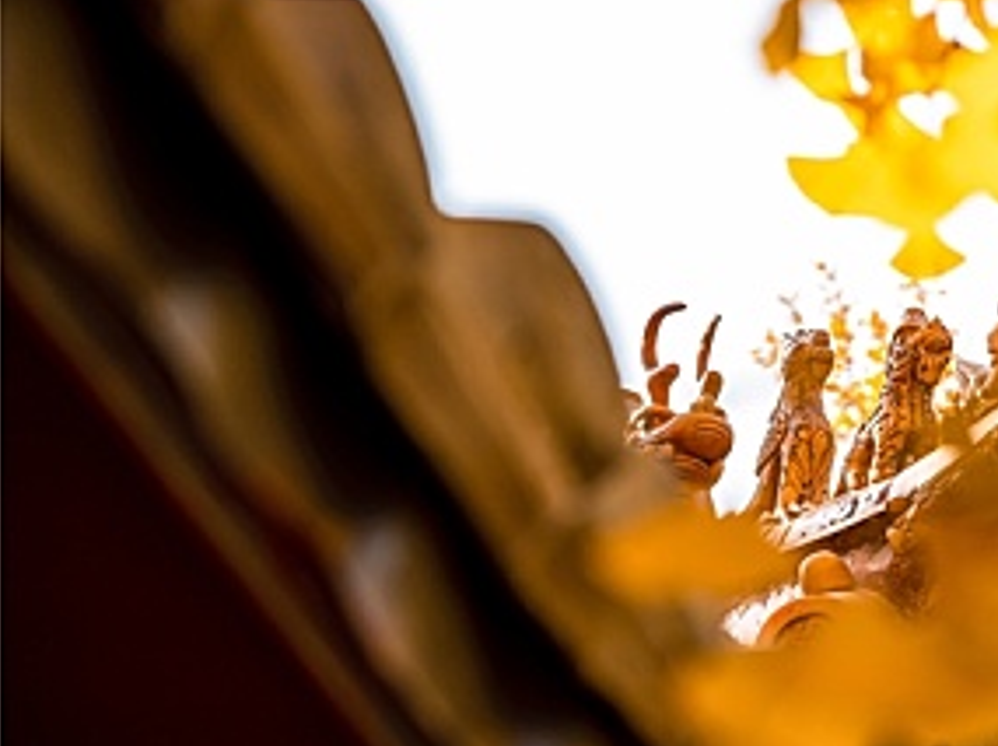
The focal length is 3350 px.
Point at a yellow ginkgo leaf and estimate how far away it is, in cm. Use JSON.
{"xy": [688, 558], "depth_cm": 110.8}
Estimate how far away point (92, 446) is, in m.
1.079
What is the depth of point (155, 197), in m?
1.049
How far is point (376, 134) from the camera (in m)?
1.069
